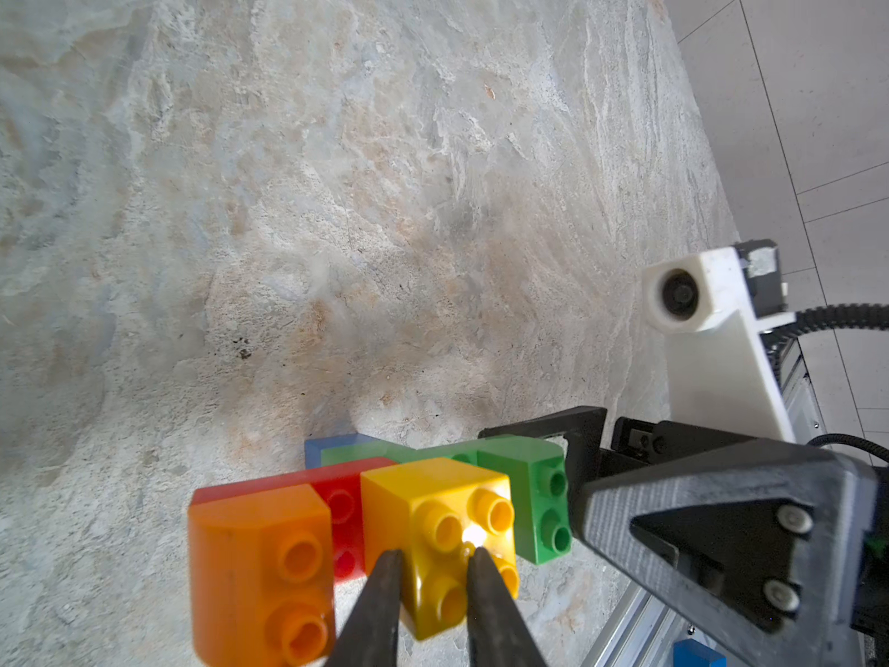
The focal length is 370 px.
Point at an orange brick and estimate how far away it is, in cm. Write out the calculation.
Position in the image: (259, 538)
Edges: (191, 580), (333, 573)
Apparent size = √((333 - 191)² + (580 - 573)²) = 142 px
True size ≈ 3.1 cm
Distance from the camera = focal length · true size / apparent size = 370 · 3.1 / 142 = 8.1 cm
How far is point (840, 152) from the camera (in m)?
0.44
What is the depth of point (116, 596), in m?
0.16
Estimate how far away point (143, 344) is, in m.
0.17
